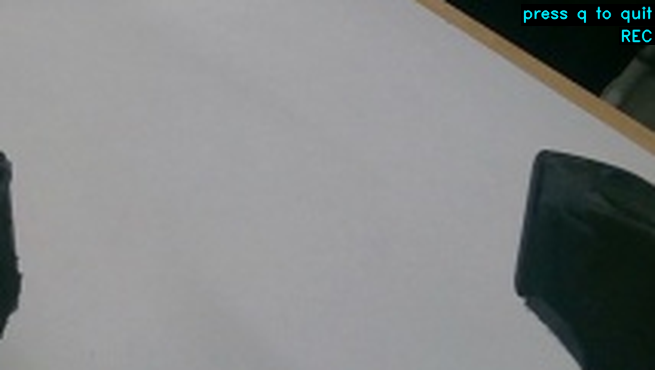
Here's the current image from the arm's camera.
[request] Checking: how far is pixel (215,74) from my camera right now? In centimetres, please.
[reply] 31.0 cm
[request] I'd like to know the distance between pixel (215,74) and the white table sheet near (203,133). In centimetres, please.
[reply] 4.9 cm
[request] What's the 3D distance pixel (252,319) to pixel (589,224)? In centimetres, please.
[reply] 13.5 cm
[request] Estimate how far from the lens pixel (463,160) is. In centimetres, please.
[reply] 34.1 cm
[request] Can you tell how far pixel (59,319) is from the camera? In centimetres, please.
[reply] 18.0 cm
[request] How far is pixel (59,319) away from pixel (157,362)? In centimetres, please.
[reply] 3.0 cm
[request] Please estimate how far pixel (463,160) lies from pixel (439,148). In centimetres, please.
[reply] 1.3 cm
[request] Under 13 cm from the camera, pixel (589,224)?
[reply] yes
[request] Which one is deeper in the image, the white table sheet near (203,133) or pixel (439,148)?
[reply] pixel (439,148)
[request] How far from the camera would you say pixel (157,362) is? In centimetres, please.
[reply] 18.4 cm
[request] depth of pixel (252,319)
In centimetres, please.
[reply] 21.0 cm
